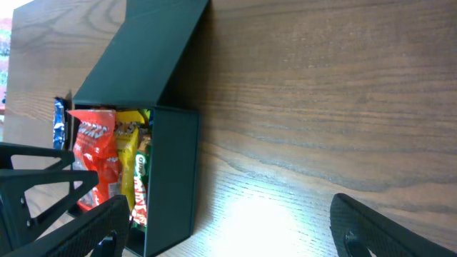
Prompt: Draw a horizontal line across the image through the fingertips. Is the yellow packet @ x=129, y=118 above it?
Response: yes

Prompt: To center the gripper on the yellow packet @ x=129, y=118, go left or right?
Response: left

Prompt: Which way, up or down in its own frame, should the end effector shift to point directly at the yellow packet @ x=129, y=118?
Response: down

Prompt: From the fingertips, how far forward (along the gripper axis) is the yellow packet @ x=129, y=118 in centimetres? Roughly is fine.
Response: 24 centimetres

